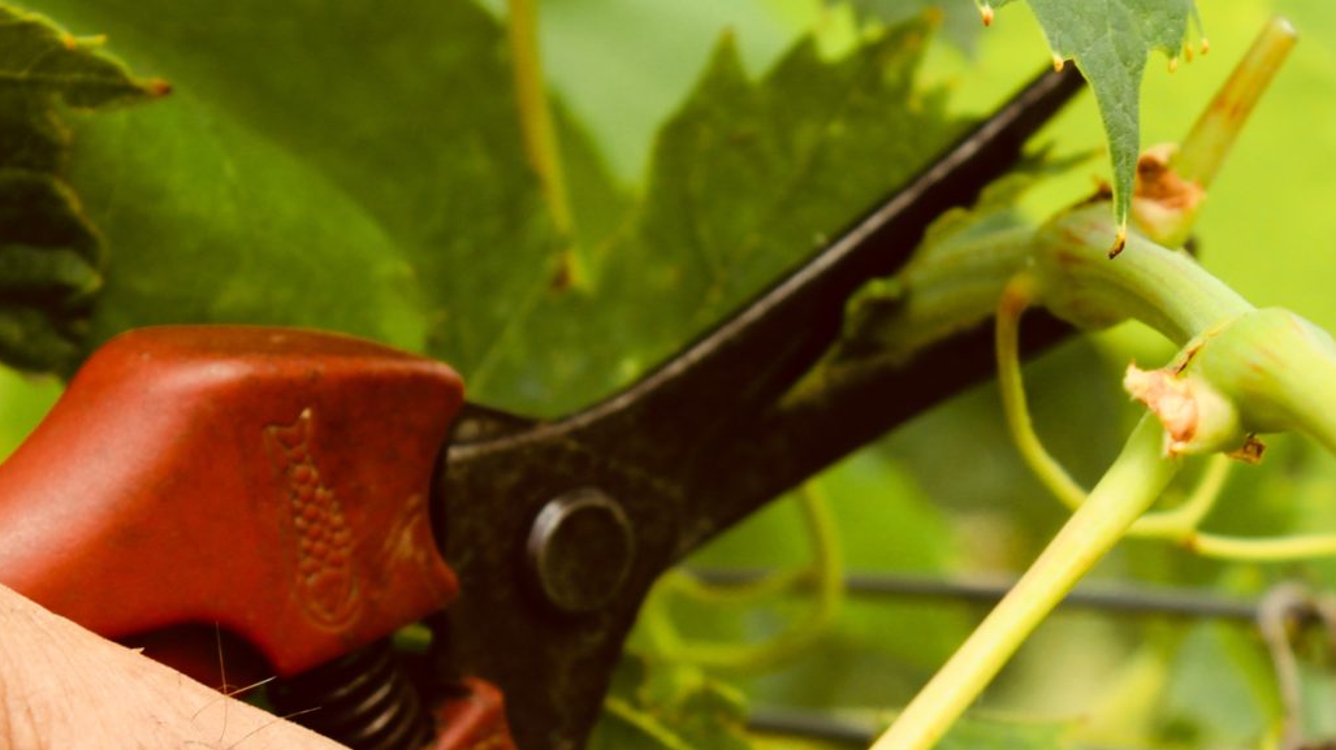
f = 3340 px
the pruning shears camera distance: 28.9 cm
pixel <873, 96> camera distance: 33.3 cm
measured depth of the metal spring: 28.1 cm
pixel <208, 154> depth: 31.7 cm
